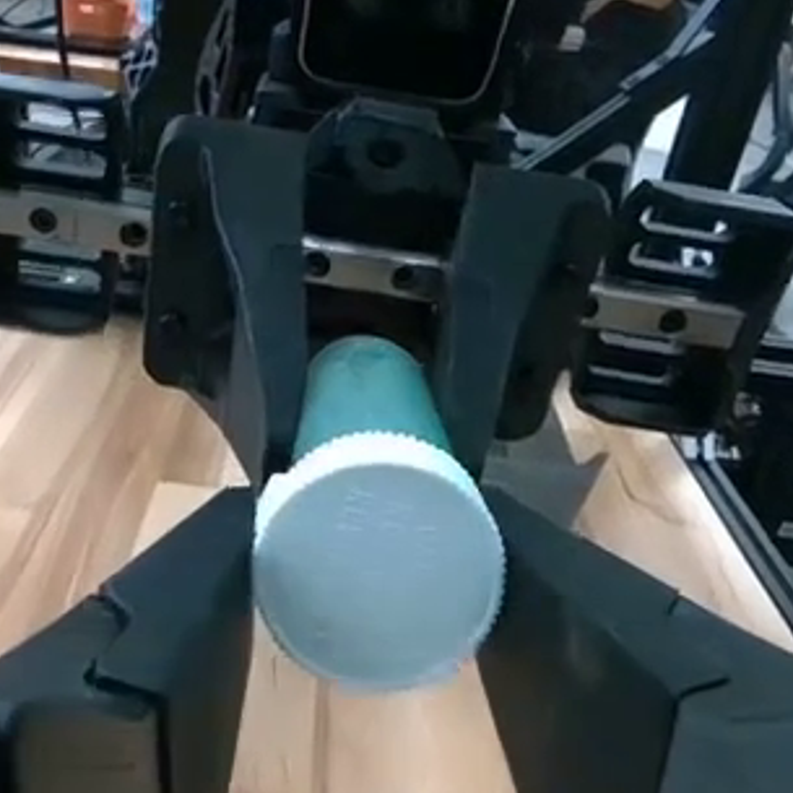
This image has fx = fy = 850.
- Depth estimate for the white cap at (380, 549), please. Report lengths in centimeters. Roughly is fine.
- 9 cm.
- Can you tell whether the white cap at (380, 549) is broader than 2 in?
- No.
